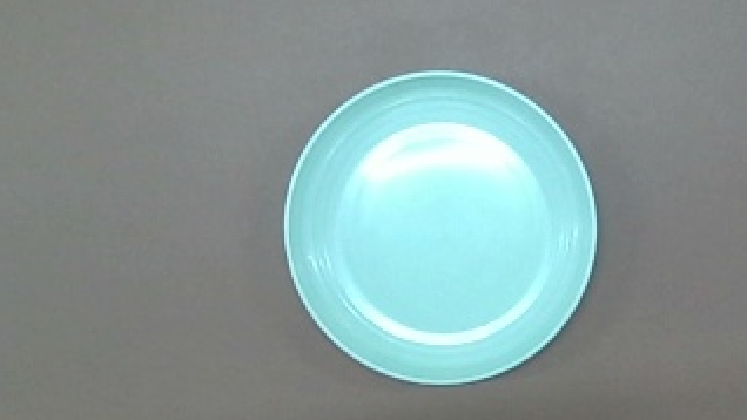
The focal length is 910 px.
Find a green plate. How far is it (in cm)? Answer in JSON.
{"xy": [438, 205], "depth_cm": 59.2}
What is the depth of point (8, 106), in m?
0.593
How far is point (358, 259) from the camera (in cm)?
59.4
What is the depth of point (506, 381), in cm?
60.8
